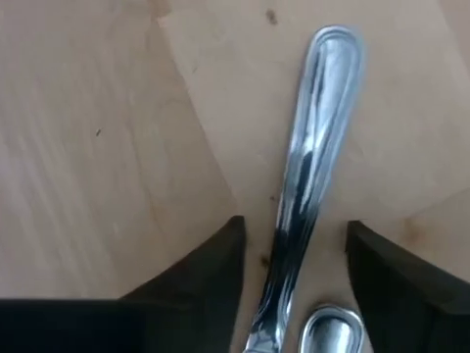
> How far are you from the slim shiny metal utensil @ column 335, row 58? Measure from the fingertips.
A: 60 mm
B: 40 mm
C: 88 mm
A: 60 mm
